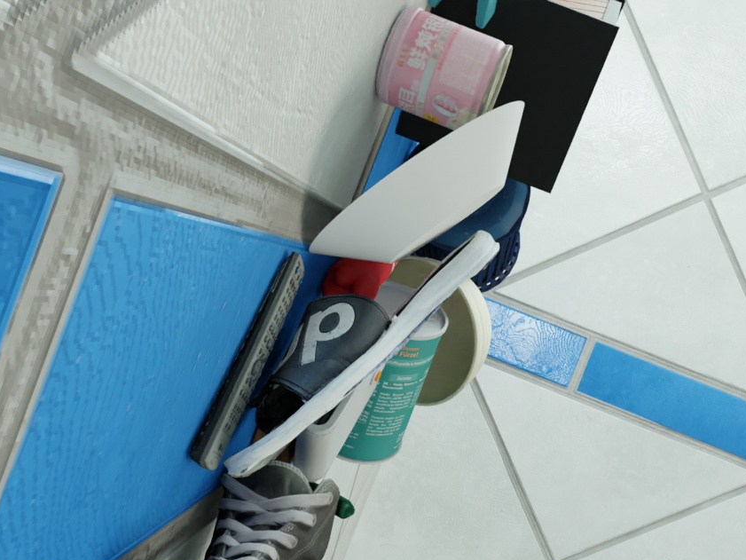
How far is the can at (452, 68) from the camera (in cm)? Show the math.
Edges: (382, 48), (498, 93)
True size parallel to the image plane ~ 8.5 cm
Size in pixels = sqrt((498 - 382)**2 + (93 - 48)**2) = 124 px
Focal length ~ 810 px
Depth = focal length * true size / size in pixels = 810 * 8.5 / 124 = 55.5 cm
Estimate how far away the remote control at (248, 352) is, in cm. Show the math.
Edges: (300, 257), (200, 465)
True size parallel to the image plane ~ 13.7 cm
Size in pixels = sqrt((300 - 200)**2 + (465 - 257)**2) = 231 px
Depth = focal length * true size / size in pixels = 810 * 13.7 / 231 = 48.0 cm
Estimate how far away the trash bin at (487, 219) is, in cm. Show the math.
Edges: (435, 259), (529, 186)
True size parallel to the image plane ~ 13.2 cm
Size in pixels = sqrt((529 - 435)**2 + (259 - 186)**2) = 119 px
Depth = focal length * true size / size in pixels = 810 * 13.2 / 119 = 89.8 cm
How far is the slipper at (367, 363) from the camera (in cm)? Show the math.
Edges: (233, 477), (493, 240)
True size parallel to the image plane ~ 24.1 cm
Size in pixels = sqrt((493 - 233)**2 + (477 - 240)**2) = 352 px
Depth = focal length * true size / size in pixels = 810 * 24.1 / 352 = 55.5 cm
